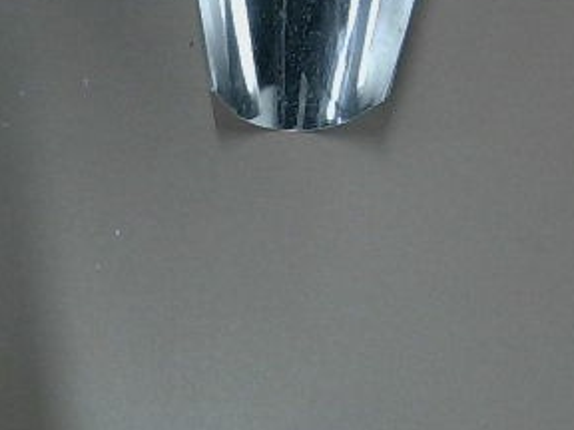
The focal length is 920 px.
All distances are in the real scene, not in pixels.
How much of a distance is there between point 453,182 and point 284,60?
85 millimetres

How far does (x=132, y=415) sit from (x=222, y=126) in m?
0.12

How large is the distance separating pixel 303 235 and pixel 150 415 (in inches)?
3.85

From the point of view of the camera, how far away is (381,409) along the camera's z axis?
38.8 cm

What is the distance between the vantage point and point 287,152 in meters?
0.38

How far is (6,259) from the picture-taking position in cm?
37.1

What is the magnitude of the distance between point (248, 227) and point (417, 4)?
4.46 inches

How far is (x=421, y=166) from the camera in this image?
0.39m

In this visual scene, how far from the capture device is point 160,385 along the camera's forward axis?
14.92 inches

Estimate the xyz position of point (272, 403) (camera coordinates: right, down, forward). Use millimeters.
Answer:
(-6, 78, 383)

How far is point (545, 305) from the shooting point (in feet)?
1.29

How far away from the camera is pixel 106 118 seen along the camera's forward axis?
373 mm

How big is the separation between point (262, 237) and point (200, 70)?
0.240 feet

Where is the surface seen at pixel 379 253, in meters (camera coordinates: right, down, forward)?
(0.037, 0.016, 0.385)

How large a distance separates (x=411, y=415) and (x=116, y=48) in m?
0.19

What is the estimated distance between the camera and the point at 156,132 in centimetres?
37.5

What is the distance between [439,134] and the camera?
0.39 m

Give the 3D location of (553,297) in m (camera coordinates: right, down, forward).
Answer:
(0.107, 0.033, 0.393)
